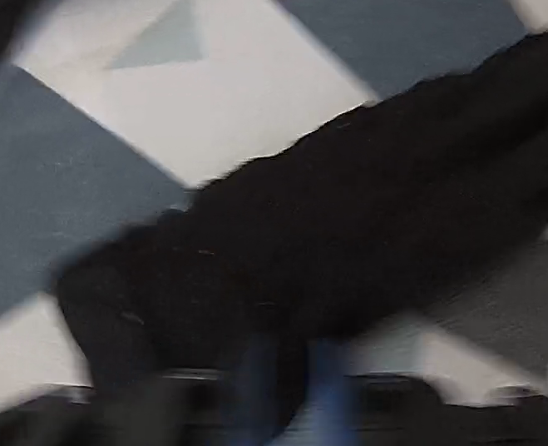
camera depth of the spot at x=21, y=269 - 21.5 centimeters.
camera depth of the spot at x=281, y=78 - 25.2 centimeters.
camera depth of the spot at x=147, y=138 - 24.2 centimeters.
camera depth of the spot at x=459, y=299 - 17.9 centimeters.
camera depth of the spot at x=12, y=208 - 23.3 centimeters.
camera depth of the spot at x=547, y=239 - 18.8 centimeters.
